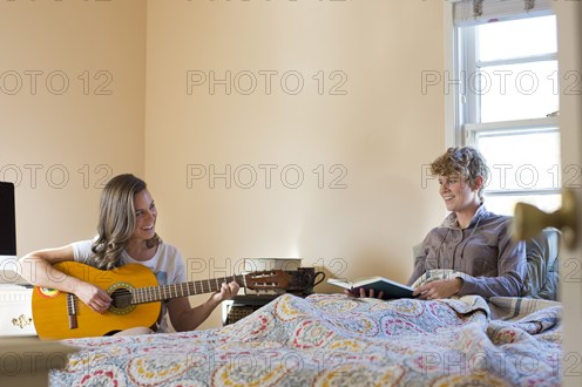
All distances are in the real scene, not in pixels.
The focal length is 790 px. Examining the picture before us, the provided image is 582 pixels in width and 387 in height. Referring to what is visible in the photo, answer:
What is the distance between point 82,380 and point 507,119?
2624 millimetres

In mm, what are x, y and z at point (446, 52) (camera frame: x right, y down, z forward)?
(735, -668, 3717)

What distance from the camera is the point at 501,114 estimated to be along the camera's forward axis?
363 centimetres

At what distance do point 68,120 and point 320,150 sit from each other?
4.61ft

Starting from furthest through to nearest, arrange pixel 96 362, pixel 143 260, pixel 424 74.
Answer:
pixel 424 74 > pixel 143 260 > pixel 96 362

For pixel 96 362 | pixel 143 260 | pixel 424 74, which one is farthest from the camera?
pixel 424 74

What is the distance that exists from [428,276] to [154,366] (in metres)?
1.77

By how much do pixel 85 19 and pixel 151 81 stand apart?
525 mm

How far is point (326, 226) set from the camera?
405cm

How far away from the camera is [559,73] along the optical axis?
2.77 feet

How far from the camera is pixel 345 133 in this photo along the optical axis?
402 centimetres

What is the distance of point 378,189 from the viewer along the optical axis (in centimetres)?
388

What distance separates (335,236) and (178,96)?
1336mm

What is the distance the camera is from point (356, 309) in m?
2.01

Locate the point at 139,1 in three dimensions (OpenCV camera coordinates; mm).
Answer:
(-911, -1150, 4747)

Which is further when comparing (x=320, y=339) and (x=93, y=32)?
(x=93, y=32)

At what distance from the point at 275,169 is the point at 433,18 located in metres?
1.15

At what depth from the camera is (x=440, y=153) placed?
3.70 metres

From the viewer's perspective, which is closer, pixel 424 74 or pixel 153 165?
pixel 424 74

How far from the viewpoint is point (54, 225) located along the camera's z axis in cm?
419

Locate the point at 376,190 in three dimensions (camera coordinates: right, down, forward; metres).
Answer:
(0.42, -0.01, 3.89)

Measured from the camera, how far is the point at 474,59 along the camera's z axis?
3.71m
